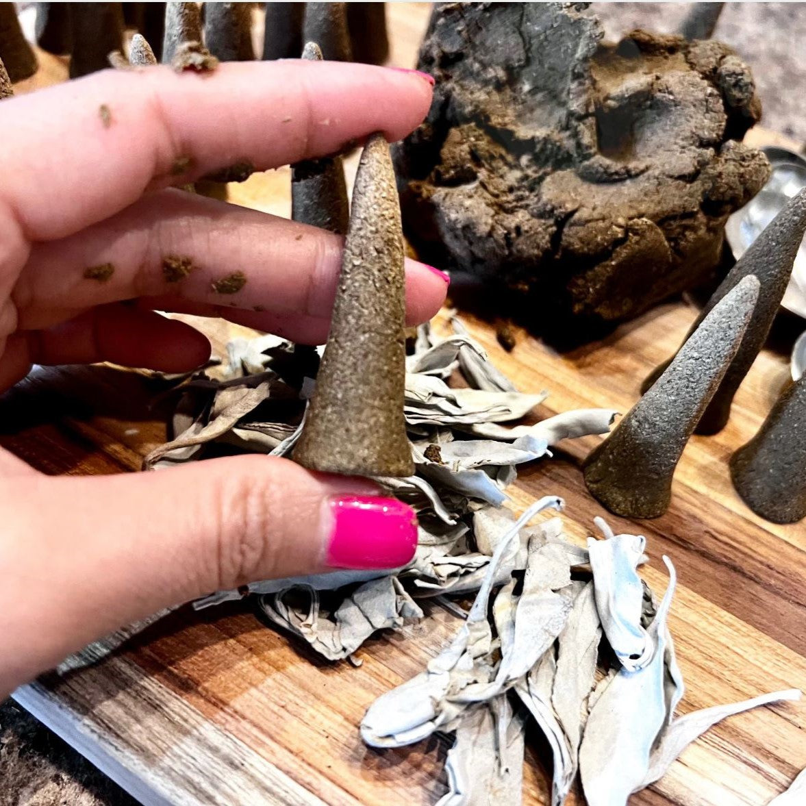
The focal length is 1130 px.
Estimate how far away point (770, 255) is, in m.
0.22
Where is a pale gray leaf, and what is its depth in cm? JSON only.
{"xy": [620, 593], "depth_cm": 20.2}
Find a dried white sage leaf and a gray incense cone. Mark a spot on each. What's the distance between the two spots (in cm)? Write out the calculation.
Dried white sage leaf: pixel (577, 665), depth ~ 19.6 cm
Gray incense cone: pixel (363, 339), depth ~ 18.1 cm
Offset in the image plane ~ 6.7 cm
Depth offset = 19.6 - 18.1 = 1.5 cm
Straight-line distance = sqrt(offset in the image plane**2 + depth offset**2) = sqrt(6.7**2 + 1.5**2) = 6.9 cm
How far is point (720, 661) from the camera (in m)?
0.21
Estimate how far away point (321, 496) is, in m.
0.18
